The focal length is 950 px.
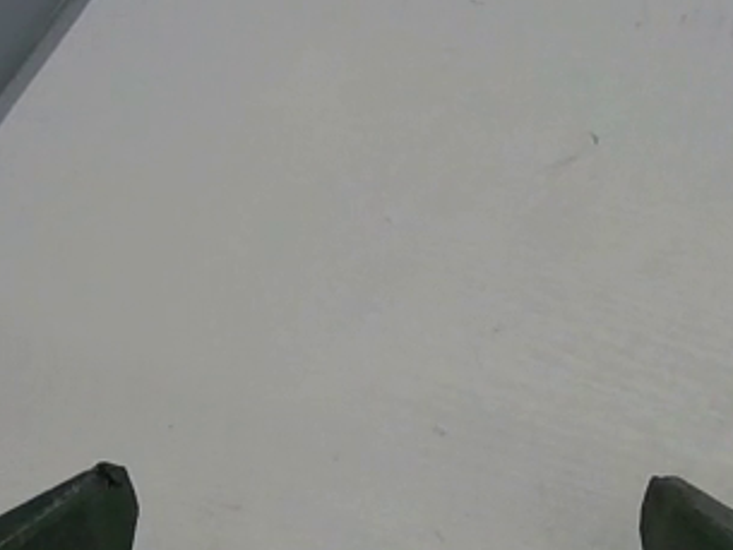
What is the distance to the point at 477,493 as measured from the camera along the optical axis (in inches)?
10.01

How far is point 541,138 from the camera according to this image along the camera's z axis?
321 mm

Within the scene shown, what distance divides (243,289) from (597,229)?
0.112 meters

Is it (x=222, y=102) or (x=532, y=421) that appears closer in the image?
(x=532, y=421)

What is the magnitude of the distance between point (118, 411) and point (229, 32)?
15.5 centimetres

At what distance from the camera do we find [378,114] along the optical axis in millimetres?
334

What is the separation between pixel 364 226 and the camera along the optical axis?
30.8 cm

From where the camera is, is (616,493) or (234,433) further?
(234,433)

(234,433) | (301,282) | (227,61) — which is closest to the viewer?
(234,433)

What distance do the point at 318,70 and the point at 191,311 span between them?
105 mm

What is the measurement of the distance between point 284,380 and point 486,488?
0.068 meters

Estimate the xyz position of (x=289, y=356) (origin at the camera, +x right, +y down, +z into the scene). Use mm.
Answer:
(-23, 25, 285)

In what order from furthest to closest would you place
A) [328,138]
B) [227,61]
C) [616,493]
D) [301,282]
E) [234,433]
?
[227,61]
[328,138]
[301,282]
[234,433]
[616,493]

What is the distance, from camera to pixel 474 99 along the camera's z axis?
33.4 cm

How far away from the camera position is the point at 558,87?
33.3cm

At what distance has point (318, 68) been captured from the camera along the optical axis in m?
0.349

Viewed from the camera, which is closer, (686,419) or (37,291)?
(686,419)

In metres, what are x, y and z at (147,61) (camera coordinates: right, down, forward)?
(-0.079, -0.077, 0.359)

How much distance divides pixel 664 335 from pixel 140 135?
0.189 metres

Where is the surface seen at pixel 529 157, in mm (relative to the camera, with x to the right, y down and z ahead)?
(54, -38, 317)

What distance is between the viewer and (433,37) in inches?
13.84

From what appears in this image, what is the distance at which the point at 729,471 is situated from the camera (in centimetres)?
25.0

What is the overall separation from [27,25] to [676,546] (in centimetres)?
34.7
